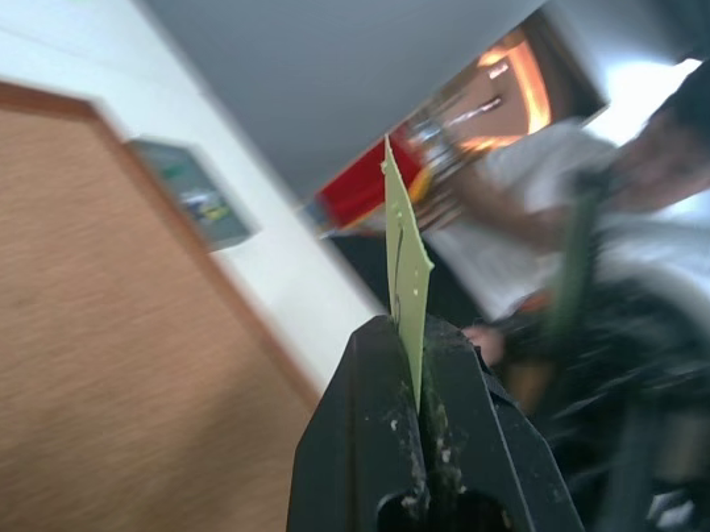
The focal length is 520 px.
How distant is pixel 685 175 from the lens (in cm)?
92.3

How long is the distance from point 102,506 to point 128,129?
0.307 meters

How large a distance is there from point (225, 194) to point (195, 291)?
179 millimetres

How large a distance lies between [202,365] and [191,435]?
0.046m

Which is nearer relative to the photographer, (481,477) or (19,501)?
(481,477)

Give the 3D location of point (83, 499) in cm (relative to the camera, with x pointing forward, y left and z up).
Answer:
(15.6, 8.4, -7.2)

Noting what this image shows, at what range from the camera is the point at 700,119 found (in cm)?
90.1

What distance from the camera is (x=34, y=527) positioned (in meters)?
0.139

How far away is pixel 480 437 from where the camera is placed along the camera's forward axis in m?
0.061

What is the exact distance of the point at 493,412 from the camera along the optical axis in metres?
0.064

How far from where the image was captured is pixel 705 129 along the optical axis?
2.954ft

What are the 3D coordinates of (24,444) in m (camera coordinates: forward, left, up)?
(0.152, 0.099, -0.054)

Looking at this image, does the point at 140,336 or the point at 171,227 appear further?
the point at 171,227

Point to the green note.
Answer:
[405,275]

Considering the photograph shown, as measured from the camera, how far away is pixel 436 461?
60 millimetres

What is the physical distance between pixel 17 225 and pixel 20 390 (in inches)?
3.17

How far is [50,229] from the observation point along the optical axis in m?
0.227
